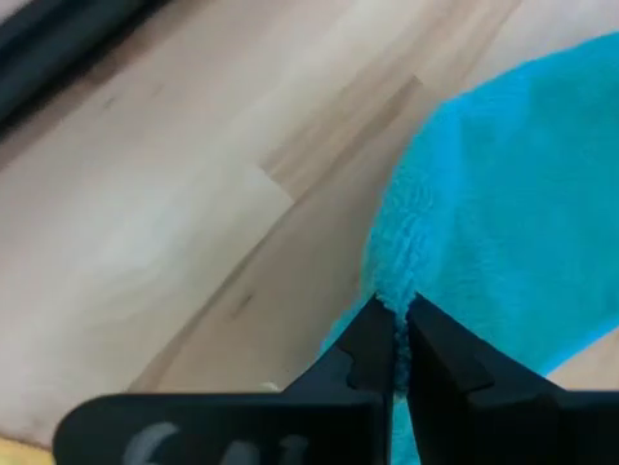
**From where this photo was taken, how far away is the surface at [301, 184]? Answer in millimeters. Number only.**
193

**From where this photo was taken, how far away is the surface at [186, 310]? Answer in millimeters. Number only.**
180

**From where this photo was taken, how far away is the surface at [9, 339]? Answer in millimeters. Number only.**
165

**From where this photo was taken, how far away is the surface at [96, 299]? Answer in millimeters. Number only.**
172

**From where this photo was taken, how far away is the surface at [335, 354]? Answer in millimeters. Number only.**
70

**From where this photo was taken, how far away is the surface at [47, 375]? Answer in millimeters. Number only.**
167

